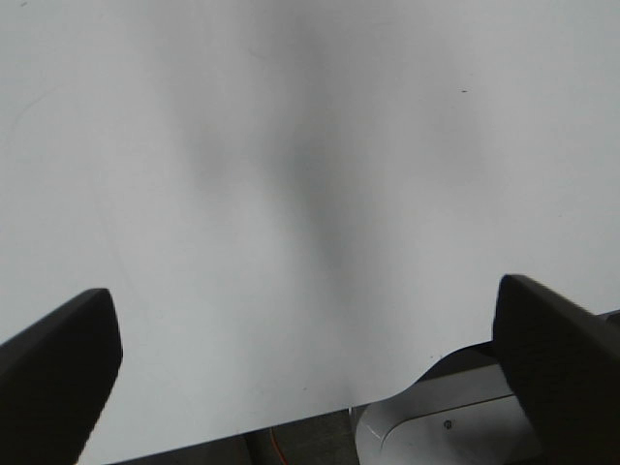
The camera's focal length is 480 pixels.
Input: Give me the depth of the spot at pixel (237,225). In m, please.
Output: 0.280 m
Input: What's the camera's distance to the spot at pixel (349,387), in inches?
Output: 12.0 in
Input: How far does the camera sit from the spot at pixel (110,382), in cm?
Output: 11.7 cm
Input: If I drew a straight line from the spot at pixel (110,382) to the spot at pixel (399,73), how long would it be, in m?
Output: 0.214 m
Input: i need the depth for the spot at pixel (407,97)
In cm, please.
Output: 26.9 cm
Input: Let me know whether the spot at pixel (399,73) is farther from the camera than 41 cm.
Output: no
